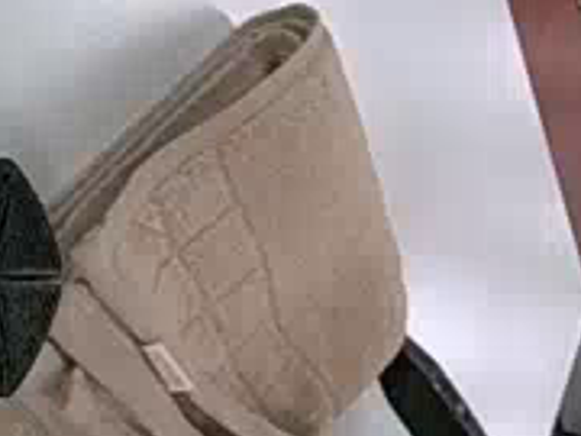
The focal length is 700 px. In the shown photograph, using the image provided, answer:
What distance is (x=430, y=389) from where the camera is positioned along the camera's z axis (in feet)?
1.282

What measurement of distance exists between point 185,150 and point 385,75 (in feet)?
0.654

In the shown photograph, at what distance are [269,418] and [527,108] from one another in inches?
16.54

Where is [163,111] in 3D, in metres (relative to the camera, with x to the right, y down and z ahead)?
(-0.048, -0.040, 0.268)

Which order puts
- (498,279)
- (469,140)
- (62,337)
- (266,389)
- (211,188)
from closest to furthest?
1. (62,337)
2. (211,188)
3. (266,389)
4. (469,140)
5. (498,279)

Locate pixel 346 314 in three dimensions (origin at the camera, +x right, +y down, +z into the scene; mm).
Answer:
(27, 46, 331)

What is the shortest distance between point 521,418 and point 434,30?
468 mm

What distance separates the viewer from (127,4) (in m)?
0.266

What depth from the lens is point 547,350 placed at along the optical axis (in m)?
0.781

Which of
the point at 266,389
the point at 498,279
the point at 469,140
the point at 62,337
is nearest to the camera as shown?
the point at 62,337

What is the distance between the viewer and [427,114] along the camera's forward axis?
0.471 m

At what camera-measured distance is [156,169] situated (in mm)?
251

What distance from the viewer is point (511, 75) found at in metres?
0.579

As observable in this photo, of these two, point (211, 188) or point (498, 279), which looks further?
point (498, 279)

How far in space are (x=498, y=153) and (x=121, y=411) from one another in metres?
0.421

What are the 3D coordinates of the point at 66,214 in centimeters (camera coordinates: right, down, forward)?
(-7.7, -0.1, 24.2)

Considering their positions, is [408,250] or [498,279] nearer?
[408,250]

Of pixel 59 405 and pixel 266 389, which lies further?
pixel 266 389

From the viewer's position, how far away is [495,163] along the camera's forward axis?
57.6cm

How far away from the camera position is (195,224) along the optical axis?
0.266 m

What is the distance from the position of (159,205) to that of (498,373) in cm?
50.2

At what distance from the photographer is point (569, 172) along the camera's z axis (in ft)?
11.635

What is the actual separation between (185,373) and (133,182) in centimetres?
8.0
